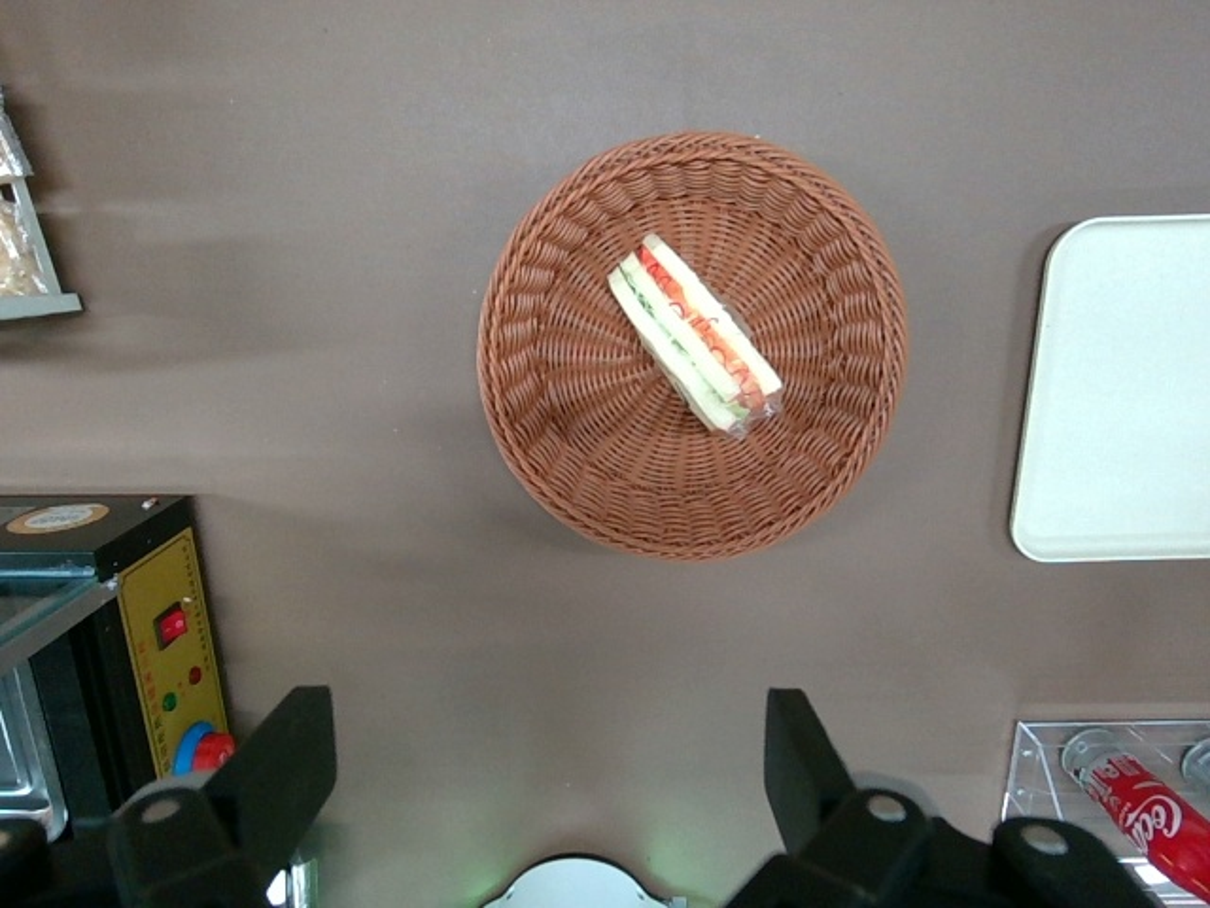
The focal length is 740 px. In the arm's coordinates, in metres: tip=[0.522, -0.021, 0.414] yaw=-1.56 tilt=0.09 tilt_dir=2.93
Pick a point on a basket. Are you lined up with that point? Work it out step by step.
Basket: at (590, 424)
Where the gripper would land: (601, 396)
Gap right in the image ≈ -0.008 m
Gap up in the image ≈ -0.022 m
Image right, in the arm's axes = (cos(yaw), sin(yaw)) = (cos(-1.56), sin(-1.56)) = (0.011, -1.000)
Image up, in the arm's axes = (-sin(yaw), cos(yaw)) = (1.000, 0.011)
Move = gap right × image right + gap up × image up = -0.008 × (0.011, -1.000) + (-0.022) × (1.000, 0.011) = (-0.022, 0.008) m
Target = tip + move = (0.522, -0.021) + (-0.022, 0.008) = (0.500, -0.013) m
Distance to move = √((-0.022)² + 0.008²) = 0.023 m
Lined up (within 0.02 m)? 0.023 ≥ 0.02, so no
